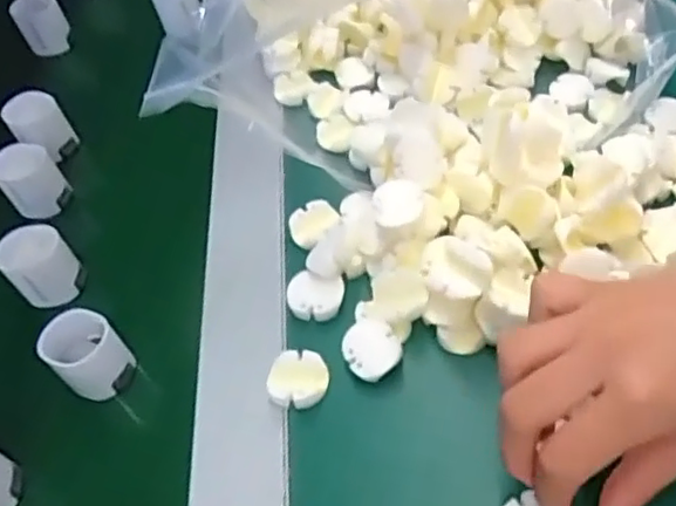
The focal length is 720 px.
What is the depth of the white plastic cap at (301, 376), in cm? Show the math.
Endpoints: (266, 379), (330, 379)
True span ≈ 2.9 cm
Span in the image = 330 − 266 = 64 px
Distance = focal length × true span ÷ span in the image = 720 × 2.9 ÷ 64 = 32.6 cm
